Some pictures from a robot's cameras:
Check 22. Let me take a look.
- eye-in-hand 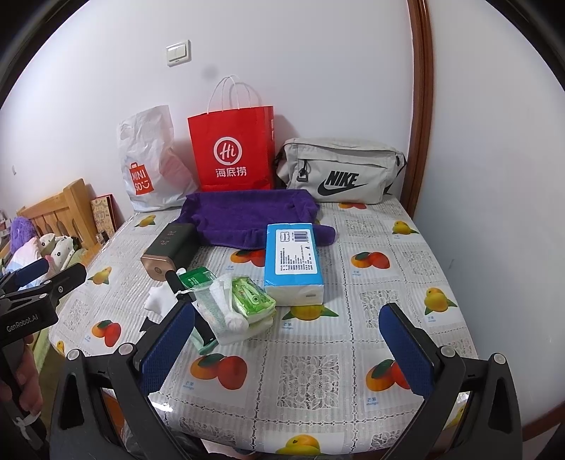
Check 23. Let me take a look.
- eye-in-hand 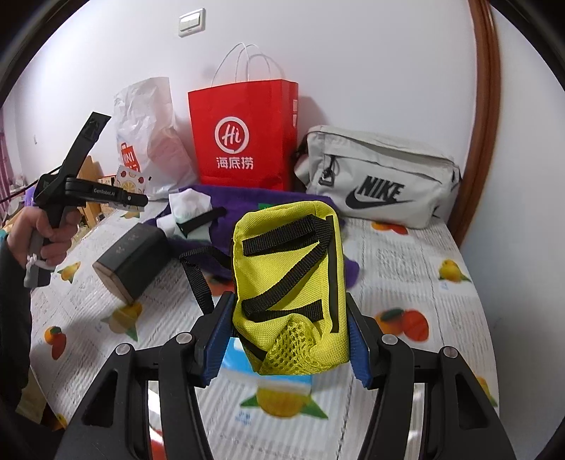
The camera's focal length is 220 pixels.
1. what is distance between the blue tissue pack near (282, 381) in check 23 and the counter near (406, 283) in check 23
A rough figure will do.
About 246 millimeters apart.
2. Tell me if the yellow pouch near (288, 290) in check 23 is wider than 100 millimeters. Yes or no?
No.
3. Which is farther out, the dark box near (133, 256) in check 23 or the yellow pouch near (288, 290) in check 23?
the dark box
